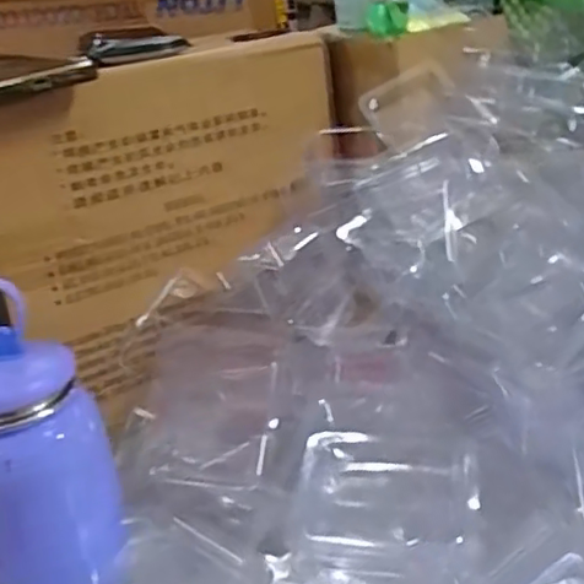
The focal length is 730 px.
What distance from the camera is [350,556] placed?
1.344 ft

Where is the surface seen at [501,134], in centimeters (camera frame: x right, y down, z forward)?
(15.8, -11.9, 53.3)

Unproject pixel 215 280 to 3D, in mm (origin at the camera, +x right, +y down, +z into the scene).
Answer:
(-59, -10, 586)

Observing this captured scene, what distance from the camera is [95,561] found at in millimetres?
450

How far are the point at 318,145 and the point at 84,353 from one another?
0.233 meters

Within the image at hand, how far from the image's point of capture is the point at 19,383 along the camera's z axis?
0.390 metres

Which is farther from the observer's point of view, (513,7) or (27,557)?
(513,7)

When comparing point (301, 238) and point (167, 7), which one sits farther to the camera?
point (167, 7)

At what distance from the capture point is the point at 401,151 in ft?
1.656

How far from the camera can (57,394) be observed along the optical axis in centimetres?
39.6

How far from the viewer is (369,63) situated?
56.4cm

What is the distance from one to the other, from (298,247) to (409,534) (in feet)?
0.623

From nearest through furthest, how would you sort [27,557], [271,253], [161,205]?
[27,557] < [271,253] < [161,205]

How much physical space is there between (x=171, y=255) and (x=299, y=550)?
251 millimetres

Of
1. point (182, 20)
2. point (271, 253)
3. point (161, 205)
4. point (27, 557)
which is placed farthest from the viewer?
point (182, 20)

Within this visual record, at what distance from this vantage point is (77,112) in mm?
501

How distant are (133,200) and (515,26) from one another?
34.8 centimetres

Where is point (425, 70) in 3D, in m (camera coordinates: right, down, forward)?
(0.103, -0.173, 0.550)

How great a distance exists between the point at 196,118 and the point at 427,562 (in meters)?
0.341

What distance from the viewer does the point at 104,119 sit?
51.1 cm

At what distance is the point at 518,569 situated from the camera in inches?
14.99

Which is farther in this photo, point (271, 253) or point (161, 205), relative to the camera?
point (161, 205)

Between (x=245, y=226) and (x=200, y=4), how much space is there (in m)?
0.292
